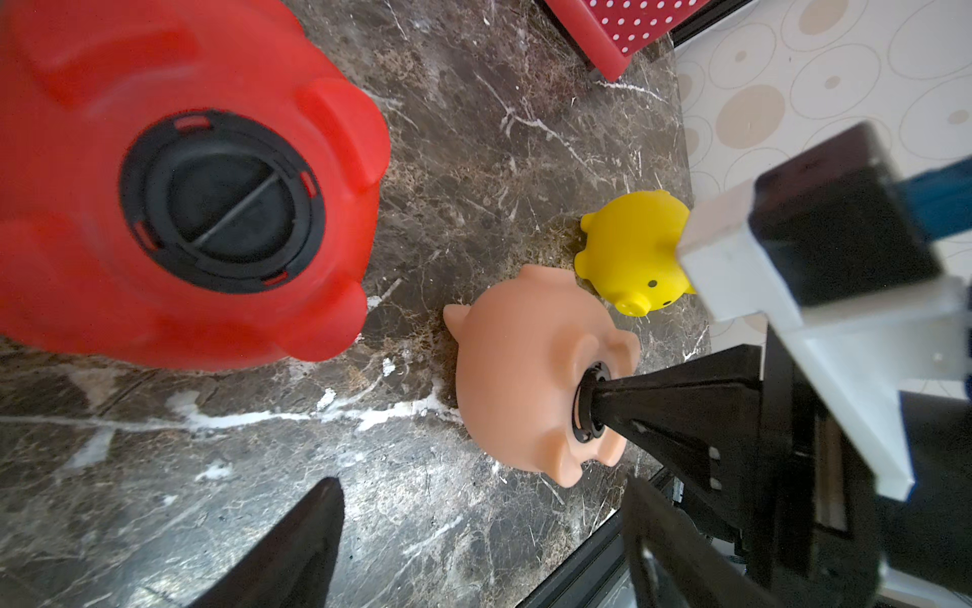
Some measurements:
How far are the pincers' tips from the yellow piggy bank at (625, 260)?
About 27.2 centimeters straight-line.

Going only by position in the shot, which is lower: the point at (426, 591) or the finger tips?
In the shot, the point at (426, 591) appears lower than the finger tips.

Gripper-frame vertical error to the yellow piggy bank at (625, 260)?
Move the gripper 2.1 centimeters down.

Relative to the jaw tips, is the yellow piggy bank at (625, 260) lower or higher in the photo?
In the photo, the yellow piggy bank at (625, 260) appears higher than the jaw tips.

